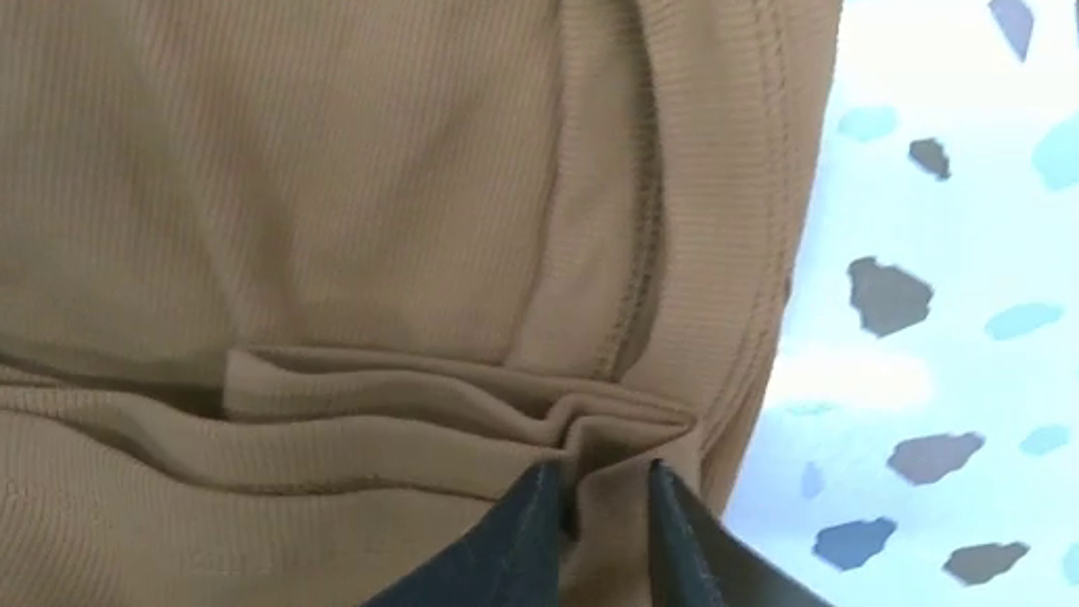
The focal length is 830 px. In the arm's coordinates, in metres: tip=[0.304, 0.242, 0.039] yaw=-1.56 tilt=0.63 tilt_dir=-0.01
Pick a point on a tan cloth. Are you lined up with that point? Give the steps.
Tan cloth: at (352, 195)
Spot straight below the gripper: (600, 482)
Error right in the picture ≈ -0.043 m
Error up in the picture ≈ 0.050 m
Picture right, in the arm's axes = (cos(yaw), sin(yaw)) = (cos(-1.56), sin(-1.56)) = (0.011, -1.000)
Picture up, in the arm's axes = (-sin(yaw), cos(yaw)) = (1.000, 0.011)
Move = error right × picture right + error up × picture up = -0.043 × (0.011, -1.000) + 0.050 × (1.000, 0.011) = (0.050, 0.044) m
New position = tip + move = (0.304, 0.242) + (0.050, 0.044) = (0.354, 0.286) m
Distance to move = √(0.050² + 0.044²) = 0.067 m
Lined up (within 0.02 m)? 0.067 ≥ 0.02, so no
